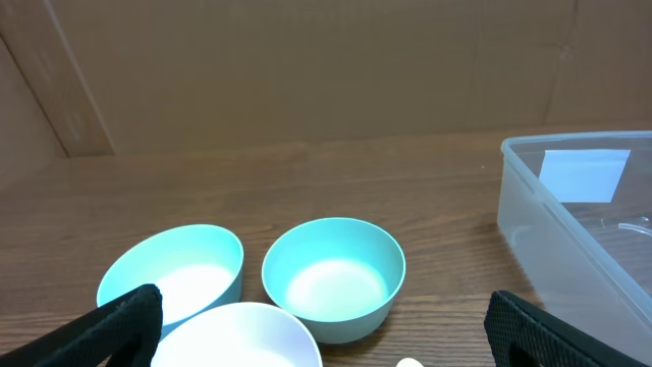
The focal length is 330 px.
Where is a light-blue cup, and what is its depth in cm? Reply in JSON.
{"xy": [333, 264], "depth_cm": 33.2}
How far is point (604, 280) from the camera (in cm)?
19.8
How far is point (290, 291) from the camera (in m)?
0.305
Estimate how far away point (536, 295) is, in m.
0.289
